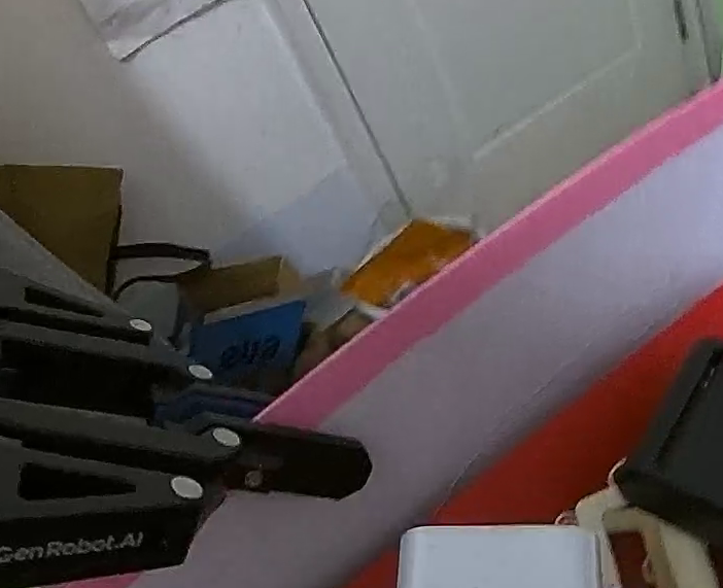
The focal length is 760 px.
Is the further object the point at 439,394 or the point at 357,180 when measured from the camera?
the point at 357,180

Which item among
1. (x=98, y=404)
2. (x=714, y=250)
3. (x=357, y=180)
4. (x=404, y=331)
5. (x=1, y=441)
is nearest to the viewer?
(x=1, y=441)

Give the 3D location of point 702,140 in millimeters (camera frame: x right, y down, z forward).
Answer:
(111, -56, 238)

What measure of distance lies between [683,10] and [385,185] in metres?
0.789

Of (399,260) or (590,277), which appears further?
(399,260)

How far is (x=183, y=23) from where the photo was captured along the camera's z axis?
1075 mm

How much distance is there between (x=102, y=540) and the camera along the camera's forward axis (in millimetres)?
132

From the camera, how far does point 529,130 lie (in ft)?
4.756

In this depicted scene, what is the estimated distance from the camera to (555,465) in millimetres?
238

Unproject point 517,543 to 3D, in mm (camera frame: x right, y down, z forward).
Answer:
(27, 43, 125)

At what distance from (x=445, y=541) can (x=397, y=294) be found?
1029 mm

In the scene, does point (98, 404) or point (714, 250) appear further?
point (714, 250)

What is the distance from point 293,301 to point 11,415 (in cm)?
101.6

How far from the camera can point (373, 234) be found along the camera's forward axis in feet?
4.539

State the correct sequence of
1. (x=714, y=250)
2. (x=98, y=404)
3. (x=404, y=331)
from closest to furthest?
(x=98, y=404), (x=404, y=331), (x=714, y=250)

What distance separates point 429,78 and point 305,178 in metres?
0.277

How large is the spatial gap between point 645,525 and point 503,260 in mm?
87

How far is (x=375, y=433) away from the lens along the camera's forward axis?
8.66 inches

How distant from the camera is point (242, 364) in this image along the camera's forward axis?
1.145 metres

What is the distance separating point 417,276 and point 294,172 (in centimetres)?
28.9

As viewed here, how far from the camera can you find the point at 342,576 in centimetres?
23.1

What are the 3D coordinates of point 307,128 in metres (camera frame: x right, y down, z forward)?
(-0.093, -0.273, 1.243)

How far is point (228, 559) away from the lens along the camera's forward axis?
210 millimetres
